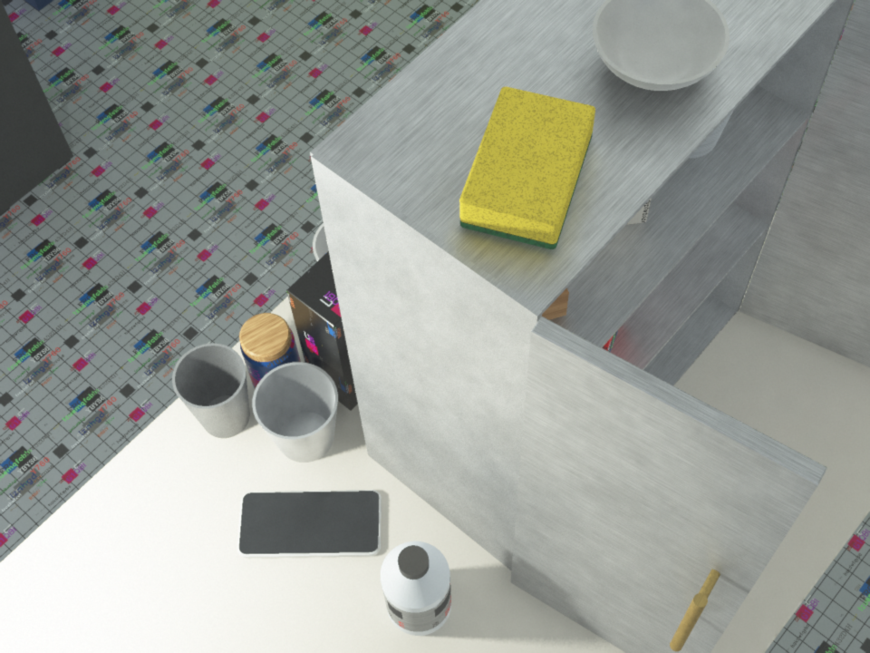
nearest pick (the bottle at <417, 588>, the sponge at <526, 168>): the sponge
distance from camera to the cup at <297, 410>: 137.7 centimeters
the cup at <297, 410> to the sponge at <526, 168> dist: 62.0 centimeters
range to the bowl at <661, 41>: 92.7 centimeters
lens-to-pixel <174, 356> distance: 246.6 centimeters
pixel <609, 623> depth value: 119.4 centimeters
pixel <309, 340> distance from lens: 130.5 centimeters
